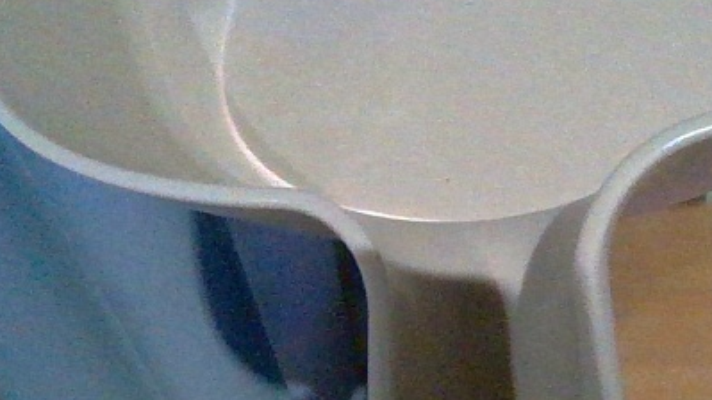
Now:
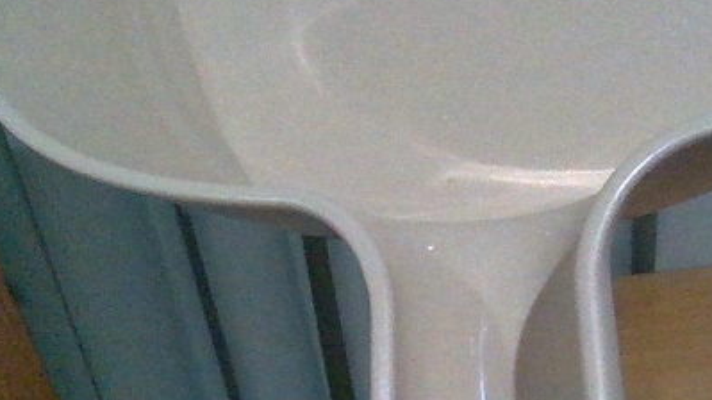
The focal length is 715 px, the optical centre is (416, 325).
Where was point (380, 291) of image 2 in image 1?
moved
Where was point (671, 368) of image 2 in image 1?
out of view
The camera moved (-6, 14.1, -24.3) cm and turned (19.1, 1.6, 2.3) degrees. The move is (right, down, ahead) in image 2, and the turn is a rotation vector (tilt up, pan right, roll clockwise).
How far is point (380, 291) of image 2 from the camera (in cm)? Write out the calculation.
In image 1: it moved, so can't triangulate
Estimated depth ≈ 8.4 cm
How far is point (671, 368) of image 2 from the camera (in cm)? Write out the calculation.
In image 1: out of view, so can't triangulate
Estimated depth ≈ 63.9 cm
